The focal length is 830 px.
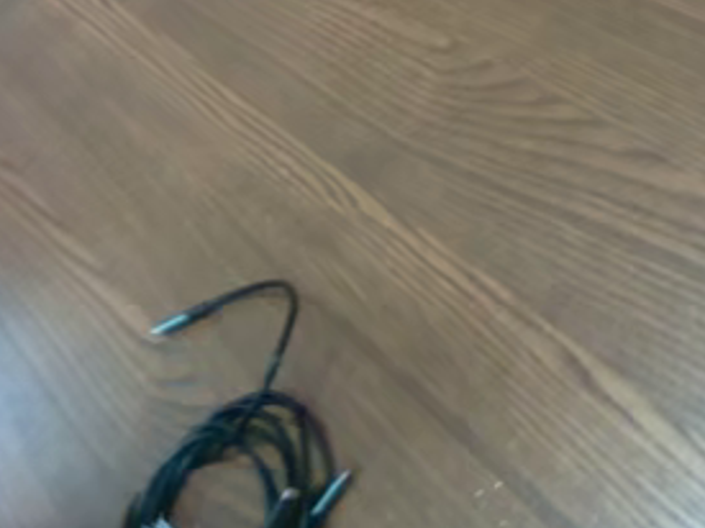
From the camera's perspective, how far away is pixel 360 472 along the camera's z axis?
0.469 metres

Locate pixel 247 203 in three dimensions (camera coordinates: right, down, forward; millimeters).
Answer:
(-71, -42, 600)

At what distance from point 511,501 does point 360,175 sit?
243 mm

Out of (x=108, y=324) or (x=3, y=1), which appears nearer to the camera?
(x=108, y=324)

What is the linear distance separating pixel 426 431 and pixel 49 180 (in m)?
0.411

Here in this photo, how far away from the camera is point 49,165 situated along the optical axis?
0.720 m

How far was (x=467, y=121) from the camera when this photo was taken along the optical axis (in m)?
0.544

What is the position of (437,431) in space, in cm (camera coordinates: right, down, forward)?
(4.8, 9.3, 45.9)

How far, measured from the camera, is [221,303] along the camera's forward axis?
1.863 feet

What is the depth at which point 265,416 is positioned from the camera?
0.511 m

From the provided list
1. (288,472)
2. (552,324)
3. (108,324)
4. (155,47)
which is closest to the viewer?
(552,324)

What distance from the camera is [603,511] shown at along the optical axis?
0.399 metres

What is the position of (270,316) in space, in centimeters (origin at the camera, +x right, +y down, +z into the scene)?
(-5.0, 3.4, 54.7)

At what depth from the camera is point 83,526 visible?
1.777 ft

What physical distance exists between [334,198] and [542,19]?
18.6 cm

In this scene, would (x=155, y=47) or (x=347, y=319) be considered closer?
(x=347, y=319)

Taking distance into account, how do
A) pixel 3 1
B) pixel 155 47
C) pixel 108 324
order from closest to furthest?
pixel 108 324, pixel 155 47, pixel 3 1

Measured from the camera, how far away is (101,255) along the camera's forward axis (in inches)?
25.33

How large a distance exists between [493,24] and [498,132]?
9.2cm

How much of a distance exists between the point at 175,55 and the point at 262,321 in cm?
28.1

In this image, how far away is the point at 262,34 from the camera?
675 mm
